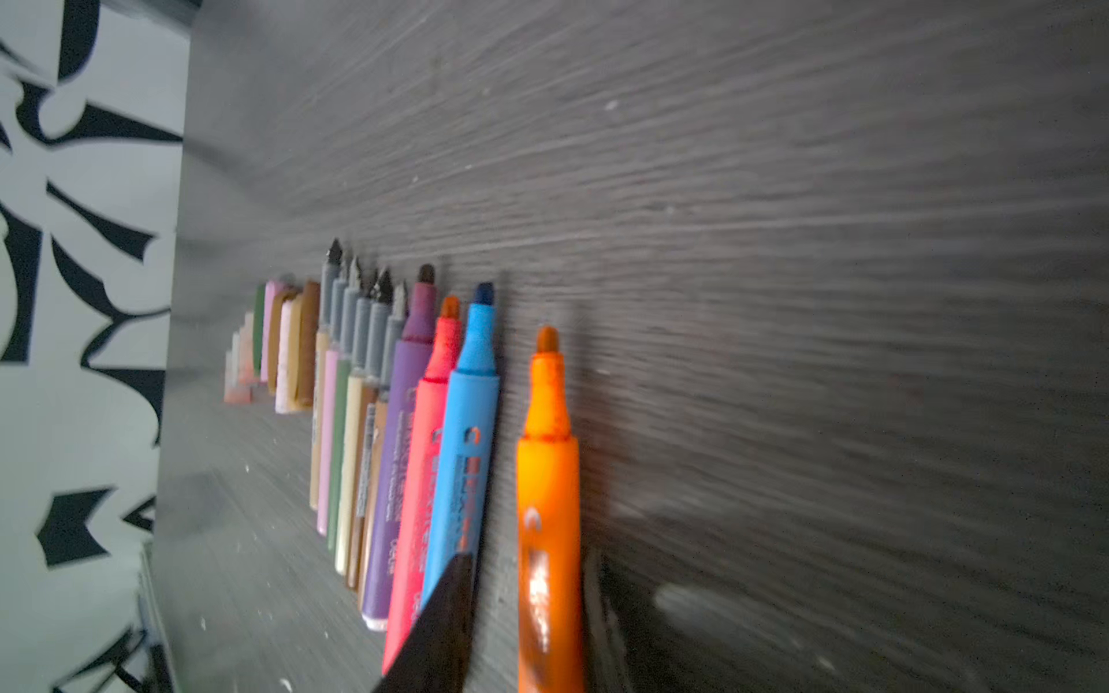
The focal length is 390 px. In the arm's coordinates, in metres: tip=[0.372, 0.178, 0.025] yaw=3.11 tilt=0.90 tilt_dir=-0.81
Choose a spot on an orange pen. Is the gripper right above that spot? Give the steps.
Orange pen: pixel (550, 480)
Spot straight below the gripper: (527, 571)
Error right in the image ≈ 0.009 m
Error up in the image ≈ 0.021 m
Image right, in the arm's axes = (cos(yaw), sin(yaw)) = (cos(3.11), sin(3.11)) = (-1.000, 0.032)
Image up, in the arm's axes = (-sin(yaw), cos(yaw)) = (-0.032, -1.000)
Move = error right × image right + error up × image up = 0.009 × (-1.000, 0.032) + 0.021 × (-0.032, -1.000) = (-0.010, -0.021) m
New position = tip + move = (0.372, 0.178) + (-0.010, -0.021) = (0.362, 0.157) m
Distance to move = √((-0.010)² + (-0.021)²) = 0.023 m
Lined up (within 0.02 m)? 0.023 ≥ 0.02, so no
